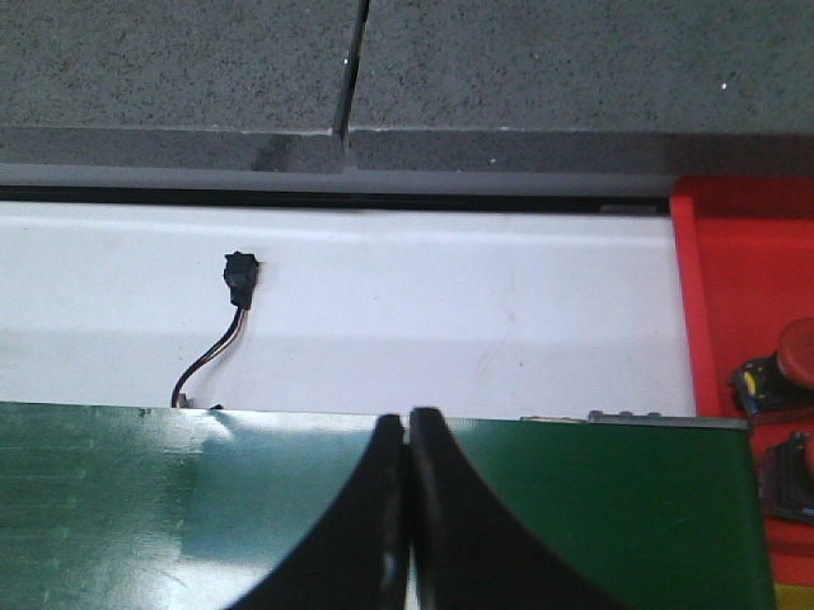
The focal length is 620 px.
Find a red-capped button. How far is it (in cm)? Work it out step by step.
Pixel: (791, 355)
Opposite edges: (794, 322), (794, 381)
Apparent size = 381 − 322 = 59 px
Actual size ≈ 3.0 cm
Depth = focal length × actual size / apparent size = 620 × 3.0 / 59 = 31.5 cm
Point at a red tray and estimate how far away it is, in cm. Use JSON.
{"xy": [744, 267], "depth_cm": 41.3}
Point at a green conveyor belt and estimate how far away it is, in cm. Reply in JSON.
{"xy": [598, 510], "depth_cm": 29.2}
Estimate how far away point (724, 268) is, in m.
0.414
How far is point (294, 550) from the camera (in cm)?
7.2
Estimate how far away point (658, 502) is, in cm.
29.2
